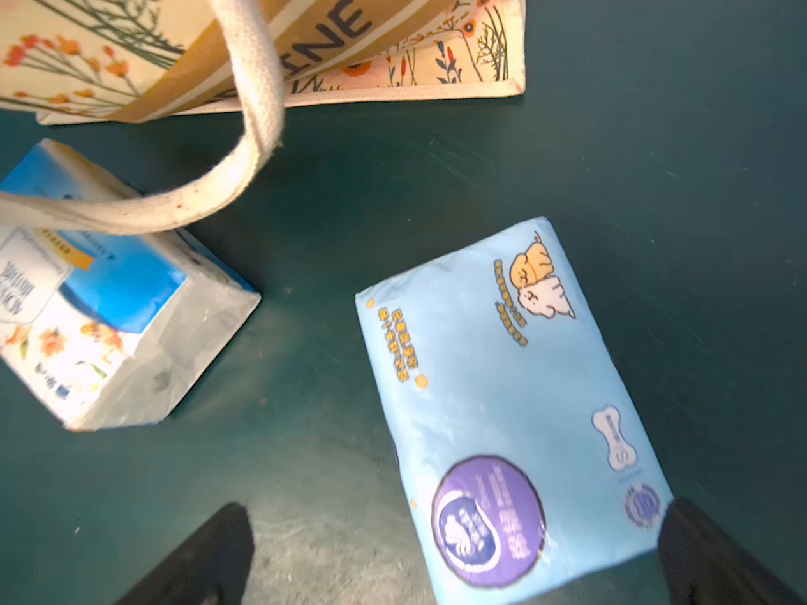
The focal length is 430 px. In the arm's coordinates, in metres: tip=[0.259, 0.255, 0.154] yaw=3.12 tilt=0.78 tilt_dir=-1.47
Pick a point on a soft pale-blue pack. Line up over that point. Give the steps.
Soft pale-blue pack: at (536, 488)
Where the gripper would land: (470, 492)
Offset right in the picture: about 0.027 m
Offset up in the picture: about 0.002 m
Picture right, in the arm's axes = (cos(yaw), sin(yaw)) = (cos(3.12), sin(3.12)) = (-1.000, 0.022)
Picture up, in the arm's axes = (-sin(yaw), cos(yaw)) = (-0.022, -1.000)
Move = offset right * picture right + offset up * picture up = 0.027 * (-1.000, 0.022) + 0.002 * (-0.022, -1.000) = (-0.027, -0.001) m
Target = tip + move = (0.259, 0.255) + (-0.027, -0.001) = (0.232, 0.254) m
Length of the move = sqrt((-0.027)^2 + (-0.001)^2) = 0.027 m
Lined up before the move (within 0.02 m)? 0.027 >= 0.02, so no
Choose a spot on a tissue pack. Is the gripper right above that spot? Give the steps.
Tissue pack: at (107, 317)
Where the gripper would land: (470, 492)
Offset right in the picture: about -0.170 m
Offset up in the picture: about 0.068 m
Picture right, in the arm's axes = (cos(yaw), sin(yaw)) = (cos(3.12), sin(3.12)) = (-1.000, 0.022)
Picture up, in the arm's axes = (-sin(yaw), cos(yaw)) = (-0.022, -1.000)
Move = offset right * picture right + offset up * picture up = -0.170 * (-1.000, 0.022) + 0.068 * (-0.022, -1.000) = (0.169, -0.072) m
Target = tip + move = (0.259, 0.255) + (0.169, -0.072) = (0.428, 0.183) m
Length of the move = sqrt(0.169^2 + (-0.072)^2) = 0.184 m
Lined up (within 0.02 m)? 0.184 >= 0.02, so no
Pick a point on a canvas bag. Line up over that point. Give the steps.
Canvas bag: at (73, 23)
Where the gripper would land: (470, 492)
Offset right in the picture: about -0.134 m
Offset up in the picture: about 0.149 m
Picture right, in the arm's axes = (cos(yaw), sin(yaw)) = (cos(3.12), sin(3.12)) = (-1.000, 0.022)
Picture up, in the arm's axes = (-sin(yaw), cos(yaw)) = (-0.022, -1.000)
Move = offset right * picture right + offset up * picture up = -0.134 * (-1.000, 0.022) + 0.149 * (-0.022, -1.000) = (0.131, -0.152) m
Target = tip + move = (0.259, 0.255) + (0.131, -0.152) = (0.390, 0.103) m
Length of the move = sqrt(0.131^2 + (-0.152)^2) = 0.201 m
Lined up before the move (within 0.02 m)? 0.201 >= 0.02, so no
